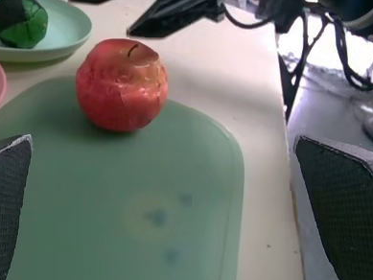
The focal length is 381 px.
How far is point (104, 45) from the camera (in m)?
0.298
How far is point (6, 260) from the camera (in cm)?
8.1
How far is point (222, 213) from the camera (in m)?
0.268
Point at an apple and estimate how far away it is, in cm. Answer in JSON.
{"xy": [121, 84], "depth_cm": 28.5}
